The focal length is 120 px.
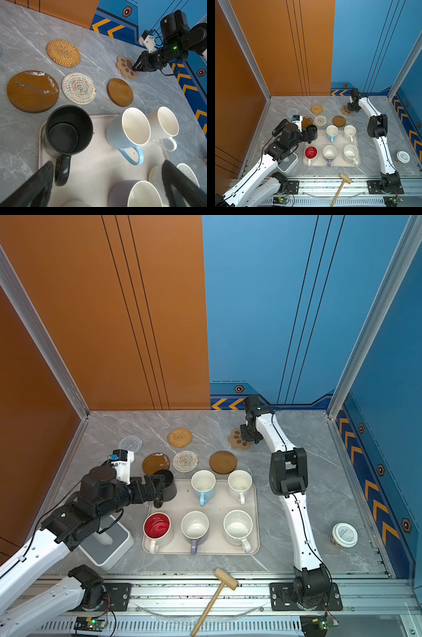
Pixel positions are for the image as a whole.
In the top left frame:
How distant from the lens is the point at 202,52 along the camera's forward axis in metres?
0.29

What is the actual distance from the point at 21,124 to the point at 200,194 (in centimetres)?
30.7

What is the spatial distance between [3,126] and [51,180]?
0.23 metres

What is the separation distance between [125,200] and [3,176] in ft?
0.74

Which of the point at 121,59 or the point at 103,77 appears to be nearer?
the point at 103,77

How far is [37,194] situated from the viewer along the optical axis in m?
0.08

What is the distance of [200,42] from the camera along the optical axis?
0.952 feet

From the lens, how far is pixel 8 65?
301 mm

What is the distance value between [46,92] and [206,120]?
804mm

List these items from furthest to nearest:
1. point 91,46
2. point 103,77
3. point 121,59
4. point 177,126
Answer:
point 121,59 > point 91,46 > point 103,77 > point 177,126

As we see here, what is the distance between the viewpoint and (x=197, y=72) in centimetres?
66.5

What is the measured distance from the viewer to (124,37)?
622mm

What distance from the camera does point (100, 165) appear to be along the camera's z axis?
0.30 m

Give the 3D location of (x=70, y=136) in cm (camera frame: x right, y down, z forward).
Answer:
(-8.0, 7.6, 28.9)

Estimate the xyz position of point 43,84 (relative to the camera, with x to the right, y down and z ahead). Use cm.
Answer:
(-15.6, -4.7, 30.9)

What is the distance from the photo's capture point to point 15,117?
0.26 metres

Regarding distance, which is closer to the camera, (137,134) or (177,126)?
(137,134)
